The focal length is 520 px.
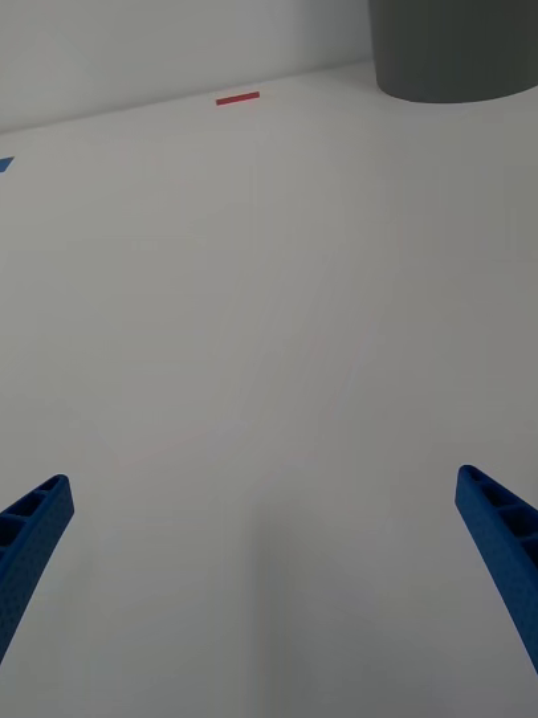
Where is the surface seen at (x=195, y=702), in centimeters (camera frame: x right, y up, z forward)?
(-2.1, -9.7, 15.0)

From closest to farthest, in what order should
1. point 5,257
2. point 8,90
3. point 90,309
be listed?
point 90,309, point 5,257, point 8,90

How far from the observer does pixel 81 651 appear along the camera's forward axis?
0.165 meters

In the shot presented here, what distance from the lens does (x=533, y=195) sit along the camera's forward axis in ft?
1.014

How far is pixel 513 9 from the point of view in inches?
14.81

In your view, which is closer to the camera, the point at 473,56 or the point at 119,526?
the point at 119,526

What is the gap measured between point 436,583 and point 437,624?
0.012 m

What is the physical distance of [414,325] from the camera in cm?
24.6

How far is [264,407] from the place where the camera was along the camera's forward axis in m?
0.224

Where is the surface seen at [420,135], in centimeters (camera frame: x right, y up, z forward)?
(11.8, 17.3, 39.6)

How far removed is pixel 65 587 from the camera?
0.180 m

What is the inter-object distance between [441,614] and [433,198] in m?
0.251

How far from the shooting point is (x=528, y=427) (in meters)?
0.196

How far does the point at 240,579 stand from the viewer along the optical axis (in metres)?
0.173

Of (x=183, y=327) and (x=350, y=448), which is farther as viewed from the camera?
(x=183, y=327)

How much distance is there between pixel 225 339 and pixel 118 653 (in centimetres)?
14.2

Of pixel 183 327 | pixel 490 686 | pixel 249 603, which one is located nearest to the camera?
pixel 490 686

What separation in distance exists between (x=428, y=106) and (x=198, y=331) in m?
0.315

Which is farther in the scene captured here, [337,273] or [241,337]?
[337,273]

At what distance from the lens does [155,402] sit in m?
0.237

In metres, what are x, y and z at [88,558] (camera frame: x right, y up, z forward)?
(-0.064, -0.071, 0.187)

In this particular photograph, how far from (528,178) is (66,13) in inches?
18.18
